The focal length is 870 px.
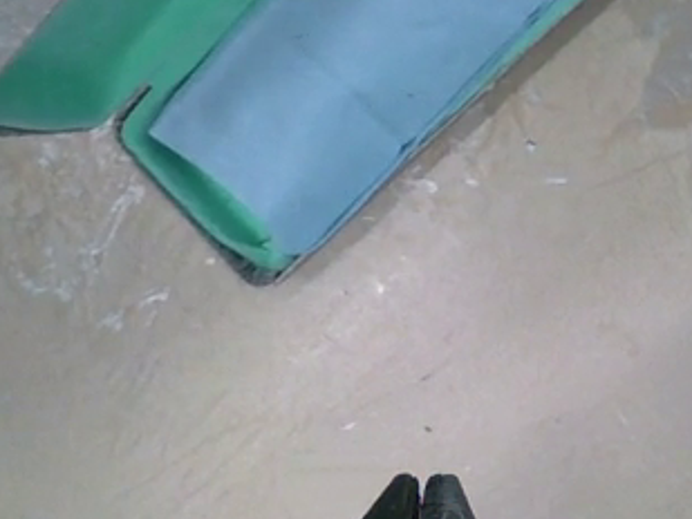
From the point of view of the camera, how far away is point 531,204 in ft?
0.855

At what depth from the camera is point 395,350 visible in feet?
0.915

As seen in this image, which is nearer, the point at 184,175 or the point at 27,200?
the point at 184,175

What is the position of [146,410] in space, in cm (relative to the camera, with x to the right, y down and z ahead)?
(-6.6, 5.1, 30.1)

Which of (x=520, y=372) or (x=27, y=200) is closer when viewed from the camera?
(x=520, y=372)

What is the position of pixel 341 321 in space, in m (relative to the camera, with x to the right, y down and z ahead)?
(-0.001, 0.020, 0.280)

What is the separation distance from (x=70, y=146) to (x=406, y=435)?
139mm

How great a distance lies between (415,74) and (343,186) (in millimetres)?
38

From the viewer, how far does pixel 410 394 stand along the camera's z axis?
0.280m

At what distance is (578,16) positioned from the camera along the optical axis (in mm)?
248

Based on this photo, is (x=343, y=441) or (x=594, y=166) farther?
(x=343, y=441)

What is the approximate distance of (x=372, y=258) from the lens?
0.274 m

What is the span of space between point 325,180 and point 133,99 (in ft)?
0.191

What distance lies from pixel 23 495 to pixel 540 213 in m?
0.206

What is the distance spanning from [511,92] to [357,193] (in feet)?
0.178

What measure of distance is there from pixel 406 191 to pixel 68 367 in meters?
0.129

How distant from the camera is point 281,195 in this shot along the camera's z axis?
0.272 metres

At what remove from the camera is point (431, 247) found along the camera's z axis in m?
0.270

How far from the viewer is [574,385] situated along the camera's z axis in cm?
26.9

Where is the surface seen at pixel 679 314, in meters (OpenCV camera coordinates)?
(0.103, 0.016, 0.257)

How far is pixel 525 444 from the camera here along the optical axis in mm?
276
